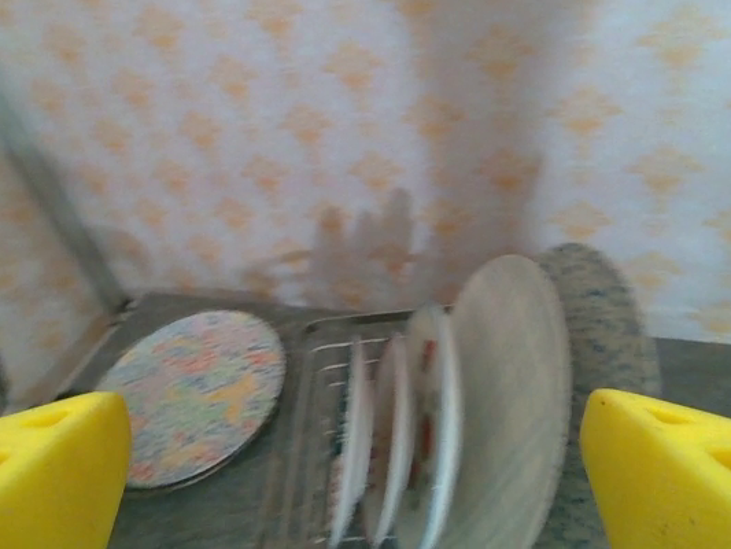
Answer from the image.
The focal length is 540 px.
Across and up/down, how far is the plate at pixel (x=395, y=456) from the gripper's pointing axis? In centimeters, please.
right 3.0, then down 25.2

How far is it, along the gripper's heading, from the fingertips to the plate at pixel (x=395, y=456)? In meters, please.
0.201

